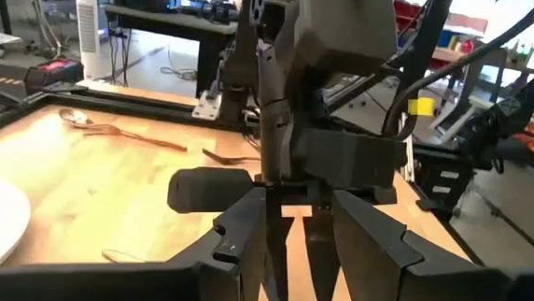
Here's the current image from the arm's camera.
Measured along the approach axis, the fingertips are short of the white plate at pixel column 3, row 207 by 18.2 centimeters.
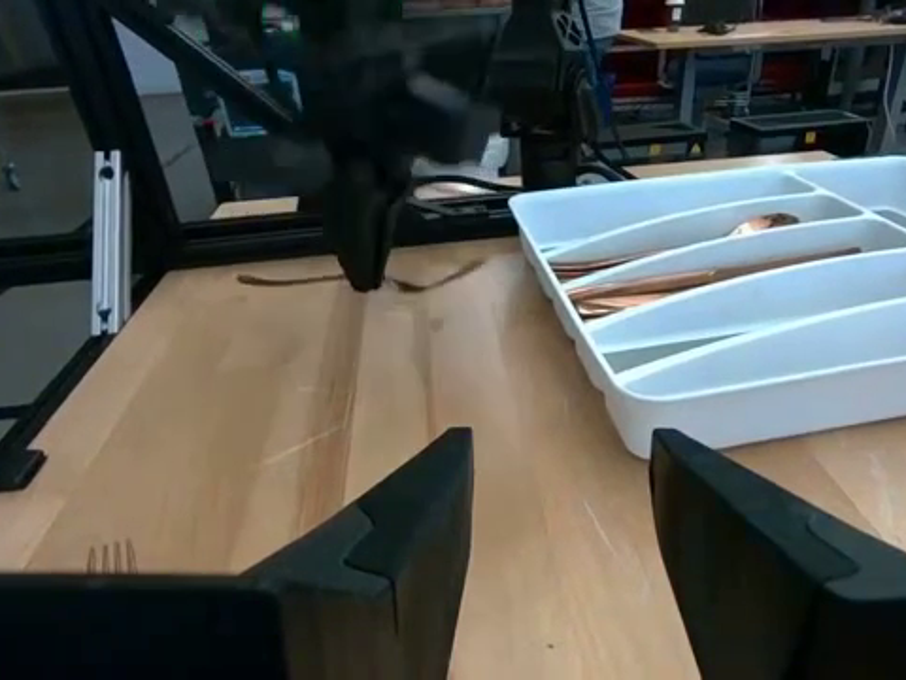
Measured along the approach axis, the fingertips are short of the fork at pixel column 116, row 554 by 12.6 centimeters.
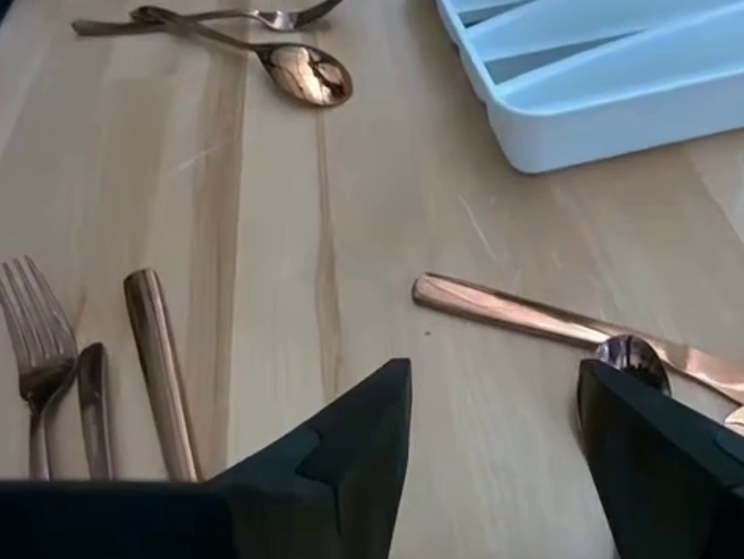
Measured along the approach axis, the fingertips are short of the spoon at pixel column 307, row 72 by 24.4 centimeters.
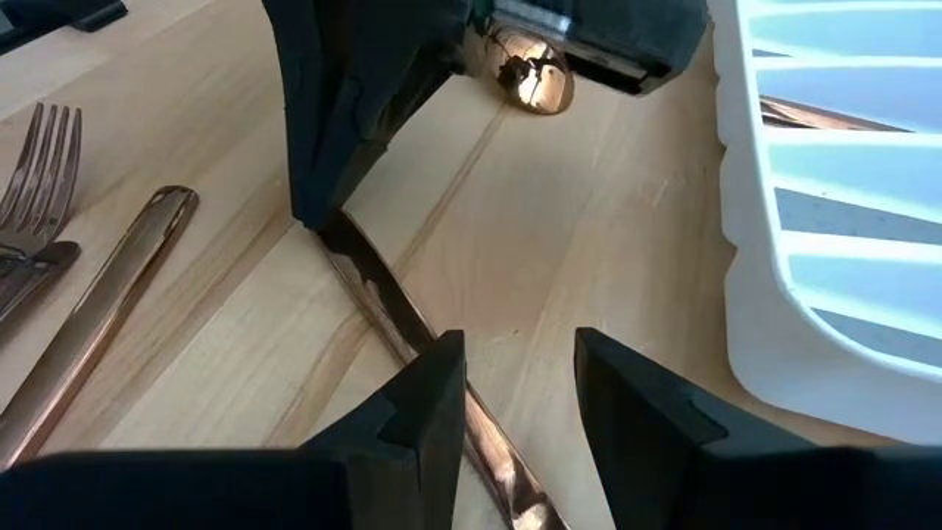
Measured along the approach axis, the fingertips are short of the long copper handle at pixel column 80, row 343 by 2.3 centimeters.
